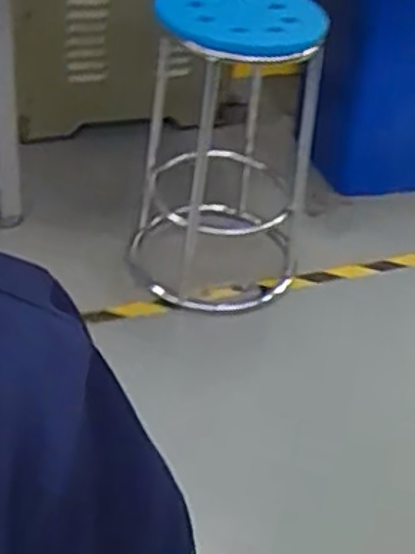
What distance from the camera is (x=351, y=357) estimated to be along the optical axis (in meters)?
1.667

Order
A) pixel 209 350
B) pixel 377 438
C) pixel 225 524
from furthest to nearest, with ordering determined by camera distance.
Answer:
pixel 209 350 → pixel 377 438 → pixel 225 524

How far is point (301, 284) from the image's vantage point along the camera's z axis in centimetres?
185.3

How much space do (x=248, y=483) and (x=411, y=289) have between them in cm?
65.6

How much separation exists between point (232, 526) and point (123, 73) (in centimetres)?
126.8

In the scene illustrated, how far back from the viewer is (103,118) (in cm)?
221.0

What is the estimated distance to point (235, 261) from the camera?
1899mm

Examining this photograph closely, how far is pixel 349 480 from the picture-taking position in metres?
1.441

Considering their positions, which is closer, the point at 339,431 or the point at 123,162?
the point at 339,431

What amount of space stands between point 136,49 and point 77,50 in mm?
159

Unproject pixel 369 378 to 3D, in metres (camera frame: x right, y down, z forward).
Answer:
(0.328, 0.204, 1.620)

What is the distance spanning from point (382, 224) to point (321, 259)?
325 mm

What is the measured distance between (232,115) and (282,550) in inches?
60.33

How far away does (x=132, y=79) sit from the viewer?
216.0cm

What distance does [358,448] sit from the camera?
4.893 feet

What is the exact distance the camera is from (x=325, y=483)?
4.707 ft

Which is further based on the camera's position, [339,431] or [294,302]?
[294,302]

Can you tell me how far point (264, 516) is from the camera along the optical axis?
1382 mm

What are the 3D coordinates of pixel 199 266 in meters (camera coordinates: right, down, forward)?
(-0.017, -0.025, 1.897)

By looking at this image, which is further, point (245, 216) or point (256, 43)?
point (245, 216)

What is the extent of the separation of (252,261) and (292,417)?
48.7 centimetres

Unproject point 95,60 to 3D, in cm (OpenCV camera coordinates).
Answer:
(-29.0, -56.1, 208.0)

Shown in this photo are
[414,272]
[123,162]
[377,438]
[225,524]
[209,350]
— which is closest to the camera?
[225,524]
